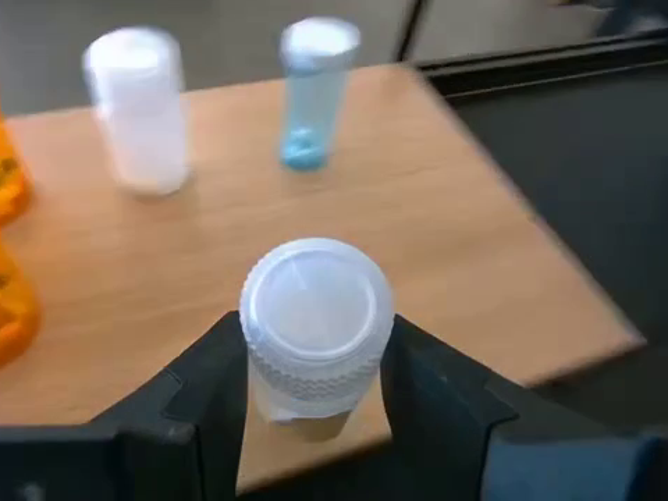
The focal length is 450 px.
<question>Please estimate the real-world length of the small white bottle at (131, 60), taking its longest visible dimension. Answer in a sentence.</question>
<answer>At full length, the small white bottle at (131, 60) measures close to 6.4 cm.</answer>
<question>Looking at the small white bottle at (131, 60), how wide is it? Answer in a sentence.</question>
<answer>For the small white bottle at (131, 60), the width is 3.3 cm.</answer>
